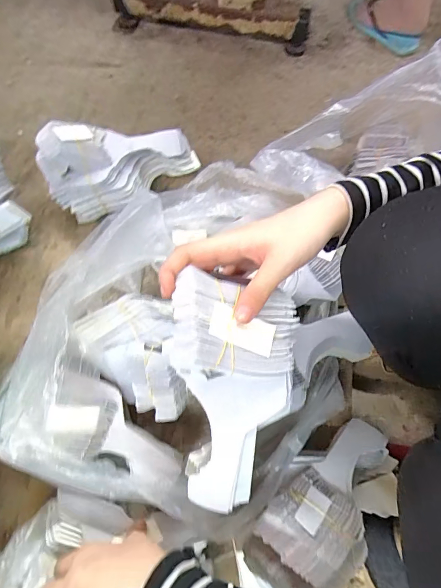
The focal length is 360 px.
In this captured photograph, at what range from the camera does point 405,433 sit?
1.846 feet

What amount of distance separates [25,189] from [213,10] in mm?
653

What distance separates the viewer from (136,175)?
56.1 cm

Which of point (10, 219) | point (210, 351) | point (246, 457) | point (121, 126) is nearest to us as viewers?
point (210, 351)

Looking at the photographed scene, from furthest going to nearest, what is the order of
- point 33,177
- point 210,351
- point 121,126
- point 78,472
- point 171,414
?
point 121,126 → point 33,177 → point 171,414 → point 78,472 → point 210,351

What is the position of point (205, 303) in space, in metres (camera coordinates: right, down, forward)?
(-0.012, 0.007, 0.269)

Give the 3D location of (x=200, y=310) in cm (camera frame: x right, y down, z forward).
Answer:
(-1.5, 1.2, 26.4)

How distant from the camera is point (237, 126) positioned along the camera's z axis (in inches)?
31.70

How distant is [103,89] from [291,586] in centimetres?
97.4

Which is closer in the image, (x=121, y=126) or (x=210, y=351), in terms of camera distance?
(x=210, y=351)

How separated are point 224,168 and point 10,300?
1.189 ft

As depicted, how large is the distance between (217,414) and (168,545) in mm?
188

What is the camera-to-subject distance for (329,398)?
433mm

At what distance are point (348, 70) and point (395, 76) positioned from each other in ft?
1.510

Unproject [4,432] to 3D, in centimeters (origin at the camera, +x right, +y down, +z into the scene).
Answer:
(-21.0, 13.4, 34.7)

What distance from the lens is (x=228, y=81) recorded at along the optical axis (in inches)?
33.97

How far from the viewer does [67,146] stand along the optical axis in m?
0.486

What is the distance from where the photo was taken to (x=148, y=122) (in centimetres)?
84.0

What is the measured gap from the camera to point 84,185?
51.5cm

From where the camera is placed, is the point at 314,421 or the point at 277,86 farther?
the point at 277,86

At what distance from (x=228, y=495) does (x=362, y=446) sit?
0.184m

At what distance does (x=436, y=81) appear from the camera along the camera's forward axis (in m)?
0.488

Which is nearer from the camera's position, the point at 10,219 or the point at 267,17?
the point at 10,219
